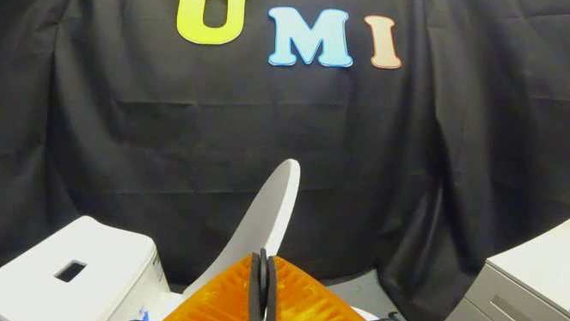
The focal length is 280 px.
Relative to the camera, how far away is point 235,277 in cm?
11.8

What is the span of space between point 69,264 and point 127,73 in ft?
2.966

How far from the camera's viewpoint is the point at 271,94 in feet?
3.650

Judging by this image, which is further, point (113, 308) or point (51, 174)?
point (51, 174)

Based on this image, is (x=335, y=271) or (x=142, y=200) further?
(x=335, y=271)

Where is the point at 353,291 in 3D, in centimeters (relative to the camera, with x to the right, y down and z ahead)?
(35.5, 76.8, 126.7)

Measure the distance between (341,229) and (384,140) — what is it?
51.9cm

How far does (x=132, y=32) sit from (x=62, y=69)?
13.73 inches

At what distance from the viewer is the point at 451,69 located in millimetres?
1064

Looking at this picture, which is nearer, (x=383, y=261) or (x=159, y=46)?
(x=159, y=46)

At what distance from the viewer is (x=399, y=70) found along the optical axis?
1241 mm

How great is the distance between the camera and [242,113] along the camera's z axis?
3.595 ft

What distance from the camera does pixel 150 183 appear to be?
104.3 cm

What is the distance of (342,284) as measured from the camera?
1338 millimetres

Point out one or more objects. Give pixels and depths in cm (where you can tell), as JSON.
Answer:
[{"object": "grey cabinet", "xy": [523, 307]}, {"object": "tank", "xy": [76, 287], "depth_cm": 27.4}]

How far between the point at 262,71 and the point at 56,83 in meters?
0.869

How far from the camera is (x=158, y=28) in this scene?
37.59 inches

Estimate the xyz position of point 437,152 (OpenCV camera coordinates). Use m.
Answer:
(0.703, -0.028, 1.171)
